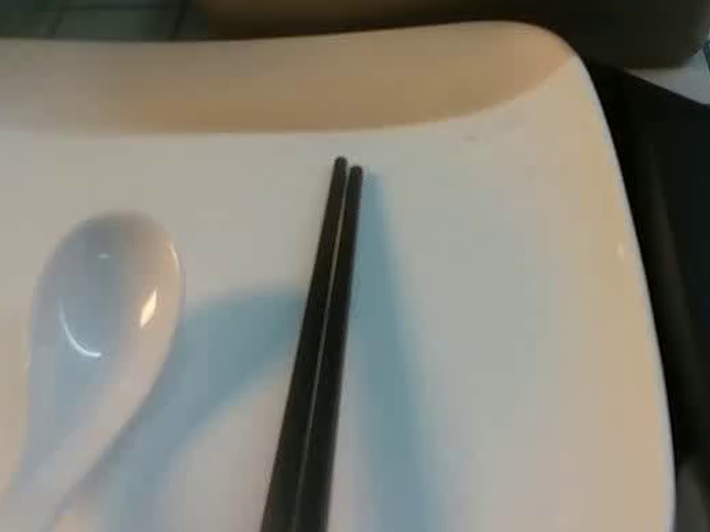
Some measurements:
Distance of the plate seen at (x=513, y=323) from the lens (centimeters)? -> Approximately 32.0 centimeters.
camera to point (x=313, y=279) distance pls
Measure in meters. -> About 0.335 meters.
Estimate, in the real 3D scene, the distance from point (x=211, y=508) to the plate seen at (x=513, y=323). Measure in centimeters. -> 9.1 centimeters
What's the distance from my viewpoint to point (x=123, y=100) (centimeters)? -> About 40.2 centimeters from the camera.
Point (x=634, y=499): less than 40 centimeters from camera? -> Yes.
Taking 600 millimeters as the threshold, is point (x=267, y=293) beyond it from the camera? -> No.
